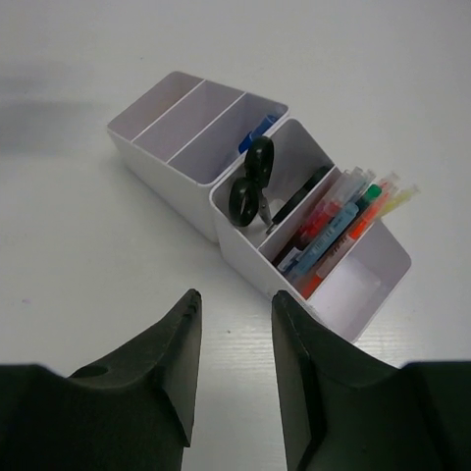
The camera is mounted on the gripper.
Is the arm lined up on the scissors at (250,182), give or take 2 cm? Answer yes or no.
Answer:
No
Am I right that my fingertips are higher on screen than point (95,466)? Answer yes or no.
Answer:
Yes
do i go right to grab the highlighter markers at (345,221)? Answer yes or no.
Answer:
Yes
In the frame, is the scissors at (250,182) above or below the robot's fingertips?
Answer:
Above
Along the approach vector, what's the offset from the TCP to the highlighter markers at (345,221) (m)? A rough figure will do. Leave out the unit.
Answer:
0.12
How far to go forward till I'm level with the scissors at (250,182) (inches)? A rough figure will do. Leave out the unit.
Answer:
5
